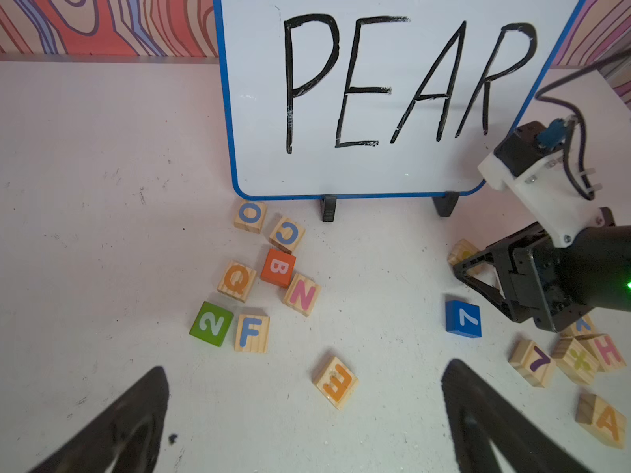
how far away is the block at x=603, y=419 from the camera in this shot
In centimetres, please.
27.7 cm.

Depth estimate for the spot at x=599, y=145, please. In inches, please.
18.3 in.

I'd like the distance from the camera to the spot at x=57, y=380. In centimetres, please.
21.0 cm.

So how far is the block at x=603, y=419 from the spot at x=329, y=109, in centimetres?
37.8 cm.

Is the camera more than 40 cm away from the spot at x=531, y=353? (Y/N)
N.

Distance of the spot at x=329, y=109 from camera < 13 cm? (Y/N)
N.

